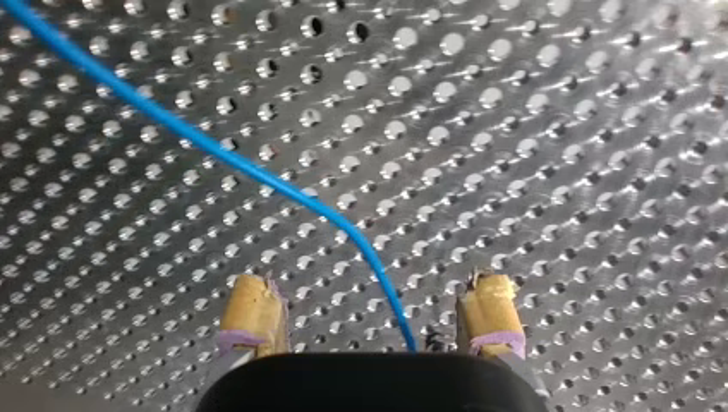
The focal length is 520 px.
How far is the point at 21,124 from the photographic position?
26.6 cm

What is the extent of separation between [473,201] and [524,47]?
0.243ft

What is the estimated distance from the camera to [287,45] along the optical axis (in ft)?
0.750

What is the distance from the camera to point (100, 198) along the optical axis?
0.279 metres

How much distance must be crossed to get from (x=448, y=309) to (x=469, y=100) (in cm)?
11.5

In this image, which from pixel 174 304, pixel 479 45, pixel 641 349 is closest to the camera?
pixel 479 45

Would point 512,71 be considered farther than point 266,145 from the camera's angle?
No

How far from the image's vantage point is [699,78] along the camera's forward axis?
20.8 cm

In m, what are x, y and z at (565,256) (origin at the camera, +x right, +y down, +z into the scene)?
(0.100, 0.018, 0.258)

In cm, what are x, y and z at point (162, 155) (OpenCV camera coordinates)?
(-10.4, -3.3, 26.4)

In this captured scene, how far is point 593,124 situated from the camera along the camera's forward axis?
223mm

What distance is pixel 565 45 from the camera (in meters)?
0.210

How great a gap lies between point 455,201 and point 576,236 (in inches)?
2.38

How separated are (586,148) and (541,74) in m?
0.040

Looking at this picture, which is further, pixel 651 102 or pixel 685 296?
pixel 685 296

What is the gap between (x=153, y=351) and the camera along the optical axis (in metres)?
0.326

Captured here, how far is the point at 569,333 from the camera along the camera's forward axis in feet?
0.908

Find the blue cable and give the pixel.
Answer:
(213,146)
